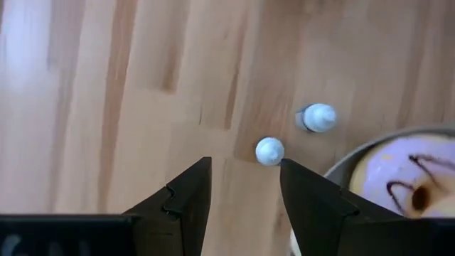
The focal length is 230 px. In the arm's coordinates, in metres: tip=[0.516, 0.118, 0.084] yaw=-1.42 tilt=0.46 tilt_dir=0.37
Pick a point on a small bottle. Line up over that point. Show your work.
Small bottle: pixel (316, 117)
Where the gripper would land: (252, 164)
Gap right in the picture ≈ 0.038 m
Gap up in the picture ≈ 0.028 m
Picture right, in the arm's axes = (cos(yaw), sin(yaw)) = (cos(-1.42), sin(-1.42)) = (0.150, -0.989)
Picture up, in the arm's axes = (-sin(yaw), cos(yaw)) = (0.989, 0.150)
Move = gap right × picture right + gap up × picture up = 0.038 × (0.150, -0.989) + 0.028 × (0.989, 0.150) = (0.033, -0.033) m
Goal = tip + move = (0.516, 0.118) + (0.033, -0.033) = (0.549, 0.085) m
Length of the move = √(0.033² + (-0.033)²) = 0.047 m
Lined up to begin with (within 0.02 m)? 0.047 ≥ 0.02, so no
